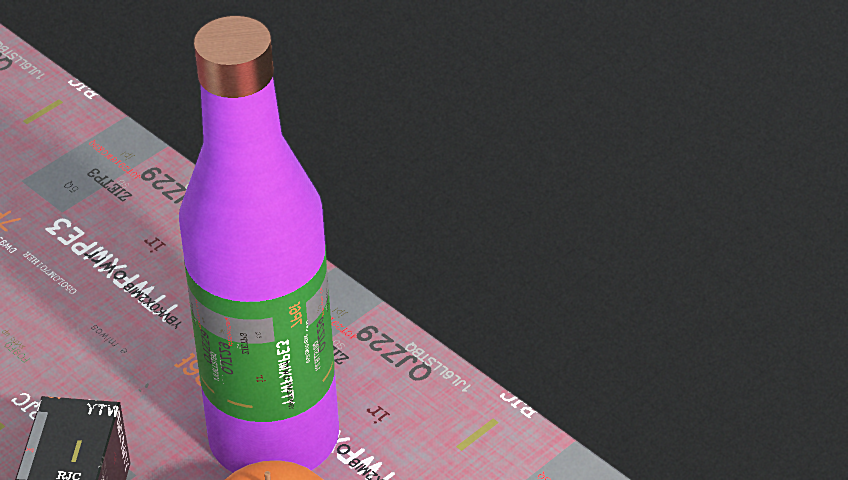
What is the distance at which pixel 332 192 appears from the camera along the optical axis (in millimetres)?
2414

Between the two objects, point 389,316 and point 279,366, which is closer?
point 279,366

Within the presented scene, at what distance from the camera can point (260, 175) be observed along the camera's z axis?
1.012m

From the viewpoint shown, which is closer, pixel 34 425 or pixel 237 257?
pixel 237 257

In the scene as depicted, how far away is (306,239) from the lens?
3.395ft

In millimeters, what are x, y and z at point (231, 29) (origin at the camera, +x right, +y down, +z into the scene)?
(-76, -83, 988)

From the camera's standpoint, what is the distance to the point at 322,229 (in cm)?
105.1

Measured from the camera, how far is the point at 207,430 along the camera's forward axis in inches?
44.51

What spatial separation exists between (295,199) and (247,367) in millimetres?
87

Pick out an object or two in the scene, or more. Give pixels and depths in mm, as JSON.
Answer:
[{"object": "bottle", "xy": [256, 265], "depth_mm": 1028}]

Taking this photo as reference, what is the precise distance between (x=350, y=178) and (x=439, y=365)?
1.265 meters

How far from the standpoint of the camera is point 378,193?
2411mm

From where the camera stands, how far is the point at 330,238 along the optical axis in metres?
2.368

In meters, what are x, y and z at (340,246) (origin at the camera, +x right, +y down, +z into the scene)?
(-0.079, 0.006, 2.360)

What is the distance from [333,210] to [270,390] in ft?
4.325

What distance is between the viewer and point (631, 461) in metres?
2.159

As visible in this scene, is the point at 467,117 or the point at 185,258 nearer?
the point at 185,258

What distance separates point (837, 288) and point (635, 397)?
233mm
